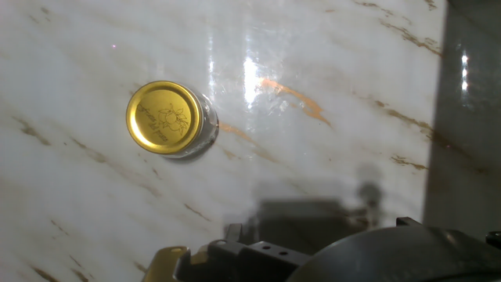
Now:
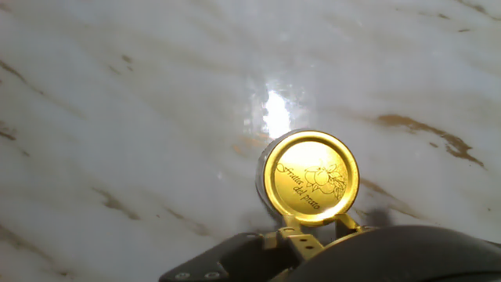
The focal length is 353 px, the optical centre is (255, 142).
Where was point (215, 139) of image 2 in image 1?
[116, 85]
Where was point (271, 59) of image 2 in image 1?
[167, 20]
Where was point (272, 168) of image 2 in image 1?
[134, 108]
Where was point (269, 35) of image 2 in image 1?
[167, 0]
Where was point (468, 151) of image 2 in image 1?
[320, 112]
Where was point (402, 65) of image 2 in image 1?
[276, 36]
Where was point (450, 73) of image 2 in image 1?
[314, 46]
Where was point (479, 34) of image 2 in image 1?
[343, 15]
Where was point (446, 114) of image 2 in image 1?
[307, 81]
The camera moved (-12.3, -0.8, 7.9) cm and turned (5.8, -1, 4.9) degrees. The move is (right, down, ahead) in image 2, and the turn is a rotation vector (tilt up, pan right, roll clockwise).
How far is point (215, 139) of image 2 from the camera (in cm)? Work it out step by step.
In image 1: (116, 85)
Lens distortion: small
Corrected for the turn = (116, 85) rotated by (-5.8, 1, -4.9) degrees = (122, 133)
Disparity in x = 122 − 215 = -93 px
Pixels from centre = 122 − 255 = -133 px
Depth = (focal length × move right − pixels from centre × move ahead) ÷ disparity = (353 × (-12.3) − (-133) × 7.9) ÷ (-93) = (-4341.9 − (-1050.7)) ÷ (-93) = -3291.2 ÷ (-93) = 35.4 cm
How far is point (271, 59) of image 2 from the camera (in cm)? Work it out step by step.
In image 1: (167, 20)
Lens distortion: small
Corrected for the turn = (167, 20) rotated by (-5.8, 1, -4.9) degrees = (168, 67)
Disparity in x = 168 − 271 = -103 px
Pixels from centre = 168 − 255 = -87 px
Depth = (focal length × move right − pixels from centre × move ahead) ÷ disparity = (353 × (-12.3) − (-87) × 7.9) ÷ (-103) = (-4341.9 − (-687.3)) ÷ (-103) = -3654.6 ÷ (-103) = 35.5 cm
